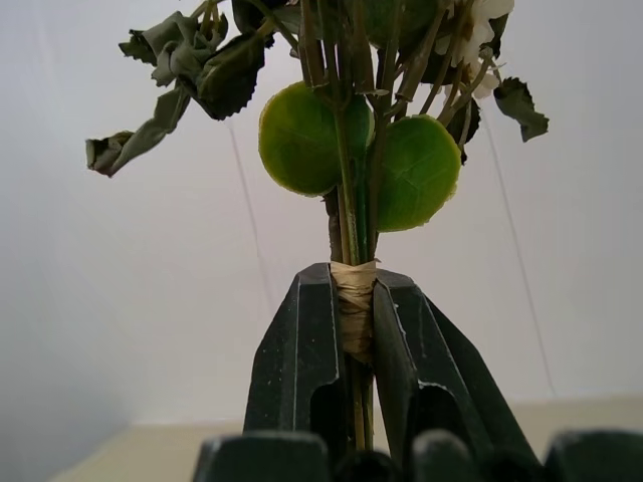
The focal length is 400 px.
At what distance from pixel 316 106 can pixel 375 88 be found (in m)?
0.02

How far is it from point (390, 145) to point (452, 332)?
46 mm

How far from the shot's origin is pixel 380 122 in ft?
0.30

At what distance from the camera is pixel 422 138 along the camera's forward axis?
0.307ft

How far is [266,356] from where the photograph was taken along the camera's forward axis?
0.216ft

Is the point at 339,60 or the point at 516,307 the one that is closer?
the point at 339,60

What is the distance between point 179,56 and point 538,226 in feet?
1.80

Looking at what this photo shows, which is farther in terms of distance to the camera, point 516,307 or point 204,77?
point 516,307

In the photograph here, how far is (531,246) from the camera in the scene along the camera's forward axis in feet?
1.78

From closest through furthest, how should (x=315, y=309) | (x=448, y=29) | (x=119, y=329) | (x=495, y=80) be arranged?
(x=315, y=309), (x=448, y=29), (x=495, y=80), (x=119, y=329)

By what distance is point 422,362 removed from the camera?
2.47 inches

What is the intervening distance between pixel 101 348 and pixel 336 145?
36.21 inches

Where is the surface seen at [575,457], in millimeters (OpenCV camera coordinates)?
(29, 24, 44)

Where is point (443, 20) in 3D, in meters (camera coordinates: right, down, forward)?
(0.030, -0.053, 0.094)

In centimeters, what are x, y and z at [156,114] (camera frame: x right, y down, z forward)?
(-4.5, -3.5, 11.0)

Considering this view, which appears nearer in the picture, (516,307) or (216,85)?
(216,85)

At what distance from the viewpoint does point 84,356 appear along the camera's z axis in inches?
34.01

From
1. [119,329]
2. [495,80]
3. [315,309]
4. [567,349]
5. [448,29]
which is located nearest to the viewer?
[315,309]

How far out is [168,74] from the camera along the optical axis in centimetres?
10.7

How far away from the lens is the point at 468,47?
9.9cm

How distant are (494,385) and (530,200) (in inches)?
21.63

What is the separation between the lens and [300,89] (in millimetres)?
92

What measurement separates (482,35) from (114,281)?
864 millimetres
